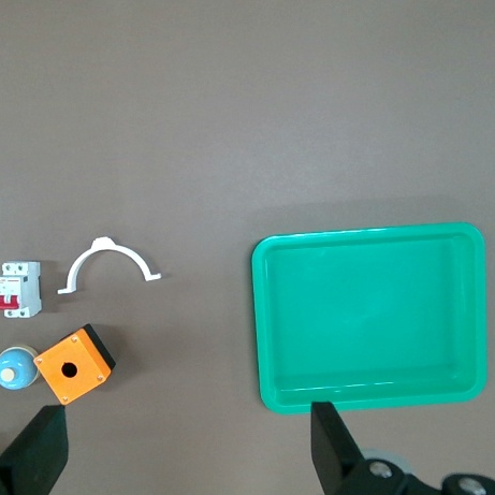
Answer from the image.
If a sorter got both items wrong, which would it have put in the 'small' bin: the orange box at (78, 364) or the tray at (369, 316)?
[A] the tray
[B] the orange box
-> A
Were the orange box at (78, 364) exchanged with an item placed at the very middle of the picture, in which direction, right or left, would the orange box at (78, 364) be carried?
[A] left
[B] right
-> B
With only a small cloth at hand, which would be easier to cover completely, the tray at (369, 316) or the orange box at (78, 364)?
[A] the orange box
[B] the tray
-> A
